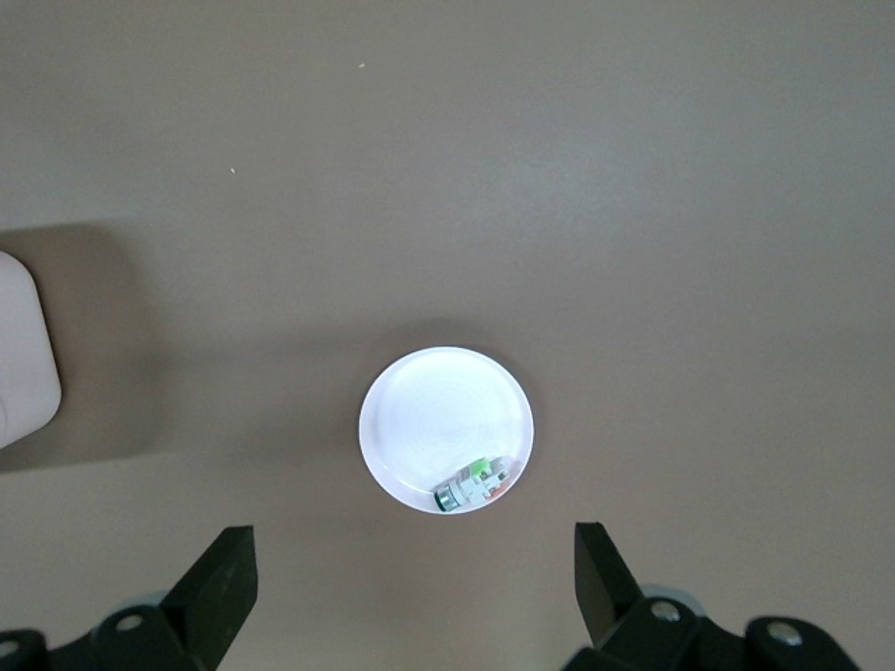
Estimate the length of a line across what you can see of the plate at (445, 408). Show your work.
Physical size ≈ 18.5 cm
Edges: (360, 430), (533, 430)
Size in pixels = 533 − 360 = 173 px
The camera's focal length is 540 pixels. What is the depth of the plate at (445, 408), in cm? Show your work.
Distance = focal length × physical size / size in pixels = 540 × 18.5 / 173 = 57.7 cm
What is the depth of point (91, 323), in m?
0.577
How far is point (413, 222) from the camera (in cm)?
55.5
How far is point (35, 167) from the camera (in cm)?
55.1
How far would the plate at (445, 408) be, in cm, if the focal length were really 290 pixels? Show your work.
Distance = focal length × physical size / size in pixels = 290 × 18.5 / 173 = 31.0 cm
